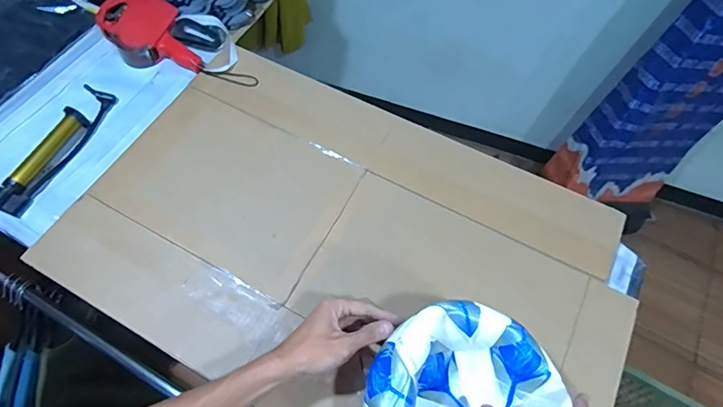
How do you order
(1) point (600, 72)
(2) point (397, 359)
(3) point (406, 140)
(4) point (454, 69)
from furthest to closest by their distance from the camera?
(4) point (454, 69)
(1) point (600, 72)
(3) point (406, 140)
(2) point (397, 359)

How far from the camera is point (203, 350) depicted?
0.57 metres

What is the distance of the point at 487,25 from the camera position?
5.741ft

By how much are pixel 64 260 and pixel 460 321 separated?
0.54m

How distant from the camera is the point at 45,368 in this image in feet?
2.63

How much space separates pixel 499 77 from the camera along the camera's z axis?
5.893 ft

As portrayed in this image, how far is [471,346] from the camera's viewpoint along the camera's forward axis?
0.51m

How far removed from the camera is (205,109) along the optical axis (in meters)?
0.77

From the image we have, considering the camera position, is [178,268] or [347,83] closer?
[178,268]

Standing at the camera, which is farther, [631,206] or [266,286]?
[631,206]

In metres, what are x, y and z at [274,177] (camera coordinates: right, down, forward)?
(-0.142, -0.041, 0.711)

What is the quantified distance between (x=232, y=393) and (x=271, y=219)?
283 mm

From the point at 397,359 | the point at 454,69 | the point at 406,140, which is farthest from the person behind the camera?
the point at 454,69

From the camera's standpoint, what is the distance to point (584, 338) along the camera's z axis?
61.7 cm

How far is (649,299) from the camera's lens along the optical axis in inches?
67.32

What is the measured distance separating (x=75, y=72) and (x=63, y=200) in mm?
275

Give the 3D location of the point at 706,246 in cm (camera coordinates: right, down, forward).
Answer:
(135.1, 17.2, 181.9)

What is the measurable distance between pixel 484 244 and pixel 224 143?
446 millimetres

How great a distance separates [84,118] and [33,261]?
25.6 cm

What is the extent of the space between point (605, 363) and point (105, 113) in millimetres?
859

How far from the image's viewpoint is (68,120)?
0.71 metres

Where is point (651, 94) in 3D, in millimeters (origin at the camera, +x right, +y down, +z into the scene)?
(832, -311, 1337)

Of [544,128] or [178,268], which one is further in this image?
[544,128]
